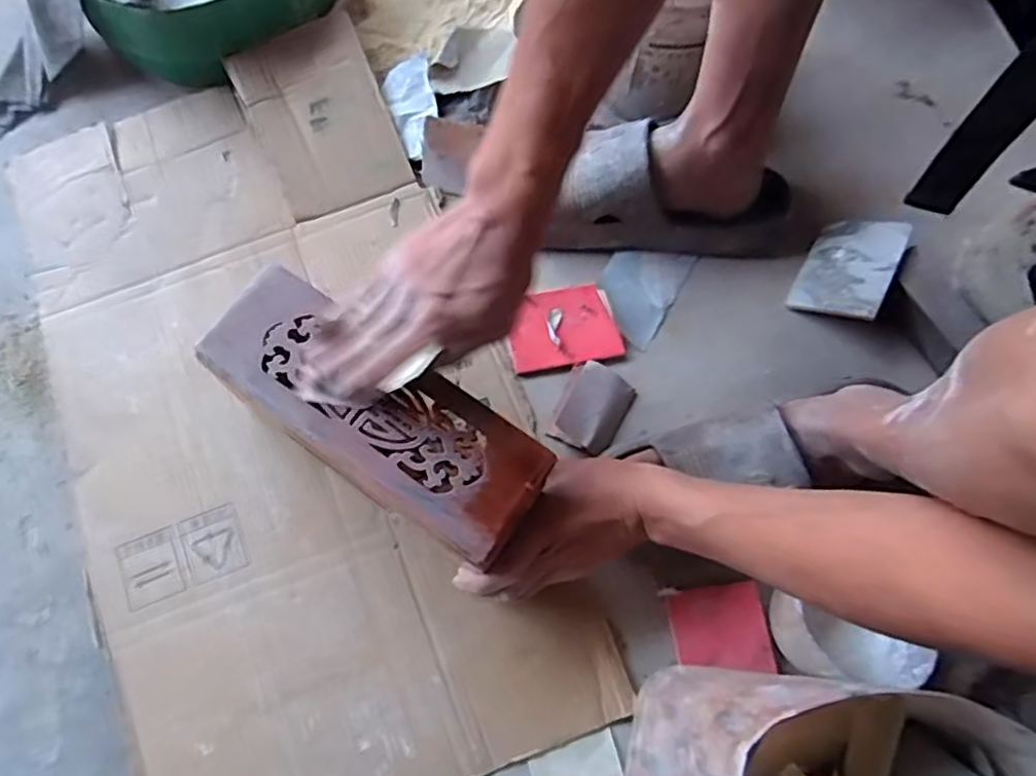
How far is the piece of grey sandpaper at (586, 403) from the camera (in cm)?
58.7
